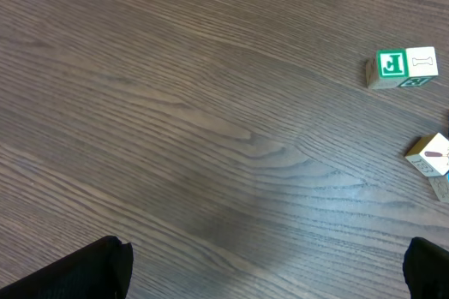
Question: Going 11 centimetres along the direction the fingers point: short of the pale wooden cube at x=434, y=154 still? True or false?
Answer: True.

Question: So is the pale wooden cube at x=434, y=154 left of the fingers, or right of them?
Answer: Right, I think.

